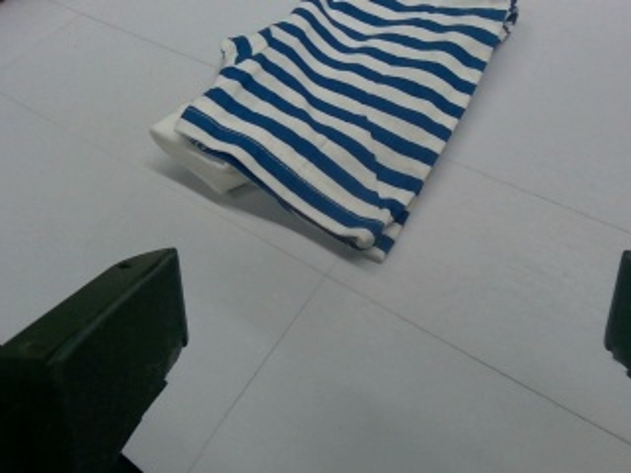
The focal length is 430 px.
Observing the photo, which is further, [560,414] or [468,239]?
[468,239]

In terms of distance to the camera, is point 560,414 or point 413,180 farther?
point 413,180

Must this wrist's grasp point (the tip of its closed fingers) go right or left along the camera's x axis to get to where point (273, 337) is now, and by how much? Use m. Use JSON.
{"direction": "left", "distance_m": 0.038}

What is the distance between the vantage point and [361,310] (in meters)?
0.195

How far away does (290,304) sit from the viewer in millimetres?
203

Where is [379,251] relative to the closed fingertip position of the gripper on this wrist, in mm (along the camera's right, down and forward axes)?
(12, 1, 92)

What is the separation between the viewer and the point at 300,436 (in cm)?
17.2

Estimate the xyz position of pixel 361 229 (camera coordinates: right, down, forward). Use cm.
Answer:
(2.2, -0.3, 19.7)

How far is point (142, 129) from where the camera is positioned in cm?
28.1

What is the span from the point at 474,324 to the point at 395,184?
3.12 inches

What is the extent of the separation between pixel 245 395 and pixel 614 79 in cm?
27.1

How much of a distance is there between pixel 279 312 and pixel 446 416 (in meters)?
0.085

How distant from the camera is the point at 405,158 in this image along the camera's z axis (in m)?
0.222

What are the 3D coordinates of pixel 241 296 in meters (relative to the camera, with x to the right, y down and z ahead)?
(-0.035, 0.029, 0.209)

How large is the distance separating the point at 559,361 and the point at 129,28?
366 mm

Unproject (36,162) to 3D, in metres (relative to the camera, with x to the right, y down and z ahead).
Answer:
(-0.171, -0.046, 0.279)

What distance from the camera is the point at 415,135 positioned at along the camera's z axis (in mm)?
225

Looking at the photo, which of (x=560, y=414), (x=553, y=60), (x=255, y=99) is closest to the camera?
(x=560, y=414)

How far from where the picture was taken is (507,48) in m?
0.270

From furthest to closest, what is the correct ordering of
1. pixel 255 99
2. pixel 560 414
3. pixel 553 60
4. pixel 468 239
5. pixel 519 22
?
1. pixel 519 22
2. pixel 553 60
3. pixel 255 99
4. pixel 468 239
5. pixel 560 414

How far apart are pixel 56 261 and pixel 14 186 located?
0.228 ft

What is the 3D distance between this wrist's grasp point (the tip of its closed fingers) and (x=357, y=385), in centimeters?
8.8

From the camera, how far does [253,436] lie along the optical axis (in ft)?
0.576

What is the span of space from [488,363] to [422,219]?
7.6cm

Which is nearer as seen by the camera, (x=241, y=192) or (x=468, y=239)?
(x=468, y=239)

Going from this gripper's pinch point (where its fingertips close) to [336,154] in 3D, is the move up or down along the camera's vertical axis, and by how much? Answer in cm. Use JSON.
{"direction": "up", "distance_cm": 4.9}

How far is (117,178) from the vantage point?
0.262 metres
